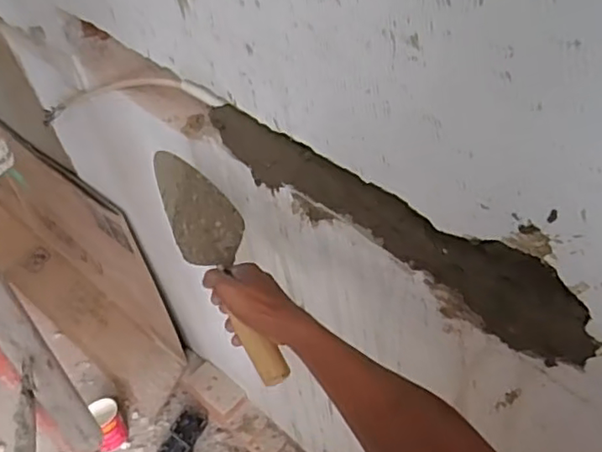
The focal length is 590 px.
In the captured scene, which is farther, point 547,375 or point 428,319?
point 428,319

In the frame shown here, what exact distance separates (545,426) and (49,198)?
1599 millimetres

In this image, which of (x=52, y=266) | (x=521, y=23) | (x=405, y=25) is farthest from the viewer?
(x=52, y=266)

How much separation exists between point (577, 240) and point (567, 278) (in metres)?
0.043

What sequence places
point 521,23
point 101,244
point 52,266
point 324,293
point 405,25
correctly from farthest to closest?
point 52,266 → point 101,244 → point 324,293 → point 405,25 → point 521,23

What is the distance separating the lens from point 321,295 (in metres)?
0.815

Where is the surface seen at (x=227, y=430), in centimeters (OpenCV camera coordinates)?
(-19.9, 55.3, 161.4)

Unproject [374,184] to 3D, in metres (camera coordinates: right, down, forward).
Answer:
(0.071, -0.040, 0.563)

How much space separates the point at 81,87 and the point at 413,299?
2.115ft

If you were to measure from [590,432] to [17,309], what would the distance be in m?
0.597

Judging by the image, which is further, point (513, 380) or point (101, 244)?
point (101, 244)

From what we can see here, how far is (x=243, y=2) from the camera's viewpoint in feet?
1.743

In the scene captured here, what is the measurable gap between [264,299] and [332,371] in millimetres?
106

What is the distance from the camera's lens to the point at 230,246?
2.354 ft

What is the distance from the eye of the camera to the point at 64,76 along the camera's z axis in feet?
3.219

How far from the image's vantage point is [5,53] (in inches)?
47.36

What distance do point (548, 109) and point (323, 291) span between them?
19.09 inches

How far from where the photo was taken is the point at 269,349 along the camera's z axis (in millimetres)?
616

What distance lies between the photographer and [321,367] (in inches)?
21.43

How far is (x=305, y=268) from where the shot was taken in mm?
805

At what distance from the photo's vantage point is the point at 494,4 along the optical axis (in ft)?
1.151

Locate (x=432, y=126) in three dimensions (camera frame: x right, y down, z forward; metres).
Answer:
(0.101, -0.076, 0.450)

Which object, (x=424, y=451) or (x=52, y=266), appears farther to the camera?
(x=52, y=266)
